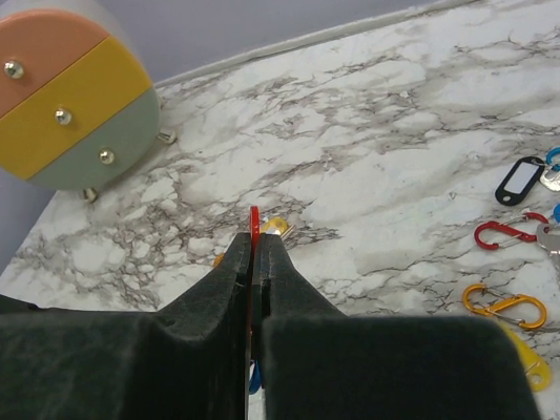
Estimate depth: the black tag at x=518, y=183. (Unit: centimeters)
The distance from the camera to the black tag at x=518, y=183 is 32.7 centimeters.
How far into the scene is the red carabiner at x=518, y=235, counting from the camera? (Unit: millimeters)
The red carabiner at x=518, y=235 is at a depth of 299 millimeters.
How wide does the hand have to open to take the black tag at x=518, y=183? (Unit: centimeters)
The width of the black tag at x=518, y=183 is 2.1 centimeters.
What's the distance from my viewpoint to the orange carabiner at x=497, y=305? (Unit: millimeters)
The camera is separated from the orange carabiner at x=497, y=305 by 279 millimeters.
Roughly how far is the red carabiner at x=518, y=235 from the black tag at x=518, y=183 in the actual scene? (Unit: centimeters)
The red carabiner at x=518, y=235 and the black tag at x=518, y=183 sit about 5.0 centimeters from each other.
